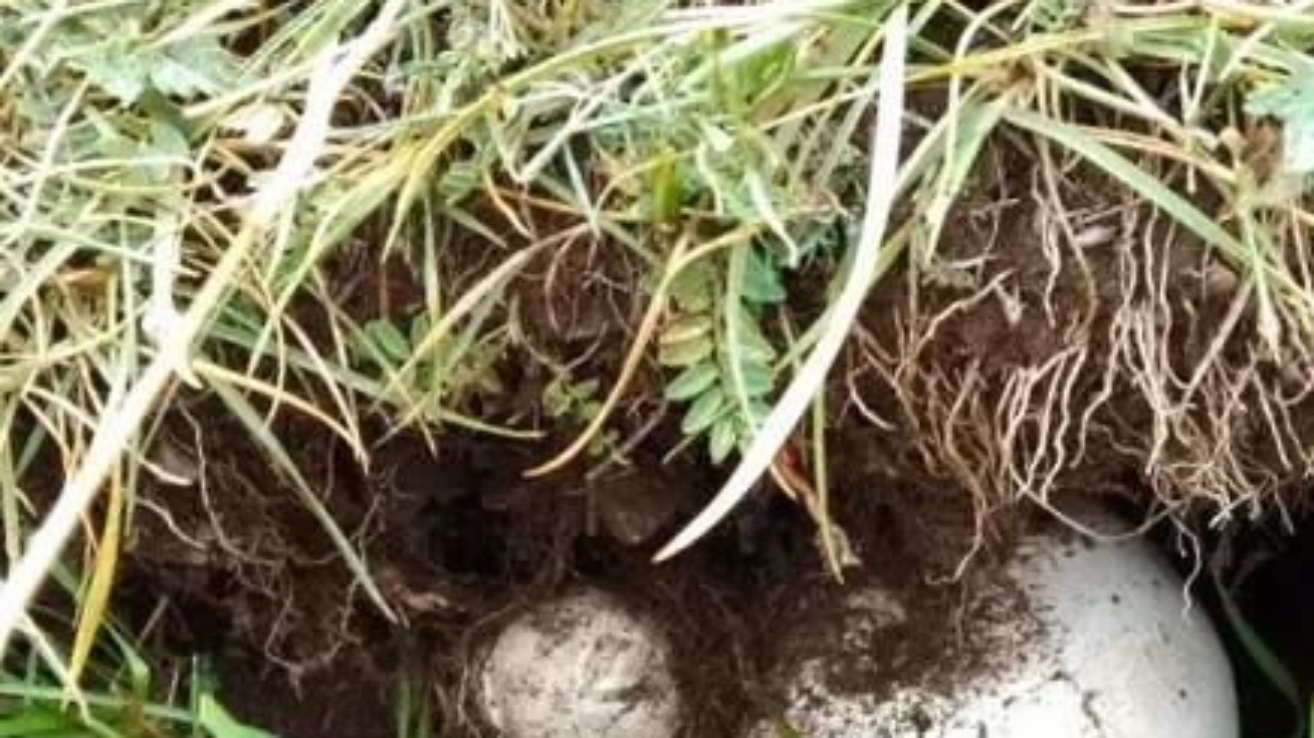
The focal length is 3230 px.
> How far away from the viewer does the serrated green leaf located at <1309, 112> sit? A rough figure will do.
approximately 21 inches
